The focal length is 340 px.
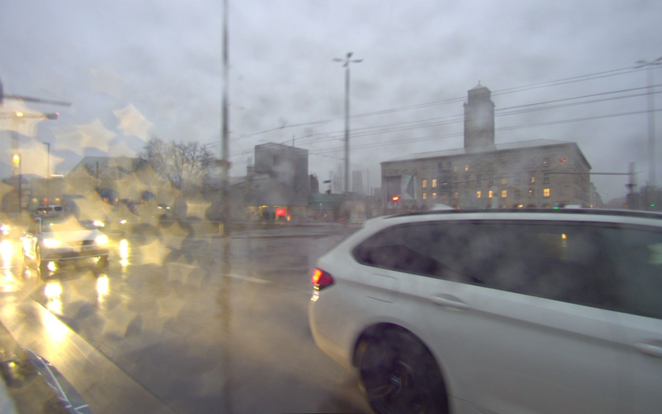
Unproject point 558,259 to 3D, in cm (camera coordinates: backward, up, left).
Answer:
(-278, -42, -188)

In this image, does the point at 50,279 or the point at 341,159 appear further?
the point at 341,159

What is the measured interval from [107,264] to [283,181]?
5297 cm

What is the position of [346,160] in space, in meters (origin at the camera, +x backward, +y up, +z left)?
(-29.67, 3.78, -1.75)

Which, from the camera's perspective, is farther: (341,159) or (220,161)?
(341,159)

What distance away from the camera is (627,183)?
96.5ft

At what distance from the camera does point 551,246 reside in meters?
1.85

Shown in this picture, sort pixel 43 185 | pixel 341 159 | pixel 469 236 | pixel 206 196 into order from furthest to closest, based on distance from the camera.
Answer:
pixel 206 196 > pixel 43 185 > pixel 341 159 > pixel 469 236

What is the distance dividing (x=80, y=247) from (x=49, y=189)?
3425cm

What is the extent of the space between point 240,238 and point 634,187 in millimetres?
38148

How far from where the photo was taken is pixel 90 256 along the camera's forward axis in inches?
440

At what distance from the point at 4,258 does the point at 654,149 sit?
4364 cm

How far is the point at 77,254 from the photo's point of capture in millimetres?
10757

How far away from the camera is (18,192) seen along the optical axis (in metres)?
46.9

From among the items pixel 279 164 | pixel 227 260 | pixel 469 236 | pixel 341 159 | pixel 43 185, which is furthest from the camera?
pixel 279 164

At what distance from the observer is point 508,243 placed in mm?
2165

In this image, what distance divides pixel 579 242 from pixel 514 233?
35 centimetres

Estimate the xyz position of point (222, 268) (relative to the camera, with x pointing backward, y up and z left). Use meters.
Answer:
(-18.89, -3.33, 5.66)

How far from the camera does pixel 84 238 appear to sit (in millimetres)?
11020

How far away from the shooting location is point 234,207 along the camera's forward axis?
221 feet

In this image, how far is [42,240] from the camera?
34.2 ft

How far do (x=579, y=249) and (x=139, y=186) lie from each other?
56020 mm

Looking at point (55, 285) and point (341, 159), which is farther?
point (341, 159)
